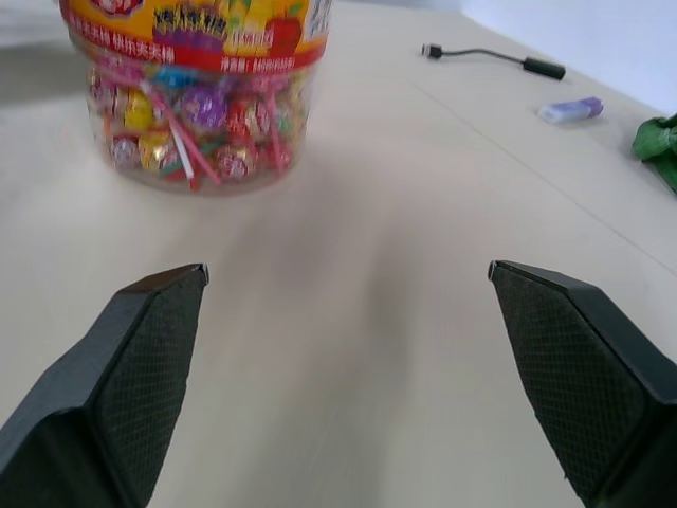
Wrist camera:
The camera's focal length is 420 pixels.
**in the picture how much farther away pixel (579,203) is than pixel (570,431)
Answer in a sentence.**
In this image, pixel (579,203) is behind pixel (570,431) by roughly 23.6 cm.

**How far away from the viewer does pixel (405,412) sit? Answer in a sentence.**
Pixel (405,412) has a depth from the camera of 15.4 cm.

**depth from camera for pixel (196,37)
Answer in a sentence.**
Pixel (196,37) lies at roughly 17.4 cm from the camera.

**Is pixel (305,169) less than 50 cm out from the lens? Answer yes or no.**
Yes

